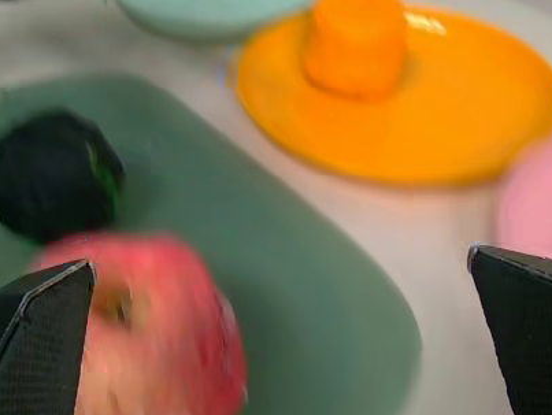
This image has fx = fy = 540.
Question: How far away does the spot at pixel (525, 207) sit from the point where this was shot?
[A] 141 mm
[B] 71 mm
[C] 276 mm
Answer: C

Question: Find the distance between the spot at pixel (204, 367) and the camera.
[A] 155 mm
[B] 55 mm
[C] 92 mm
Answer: A

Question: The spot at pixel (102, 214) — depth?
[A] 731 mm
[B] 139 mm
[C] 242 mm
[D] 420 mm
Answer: C

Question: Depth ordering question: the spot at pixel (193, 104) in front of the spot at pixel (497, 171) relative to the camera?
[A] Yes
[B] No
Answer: B

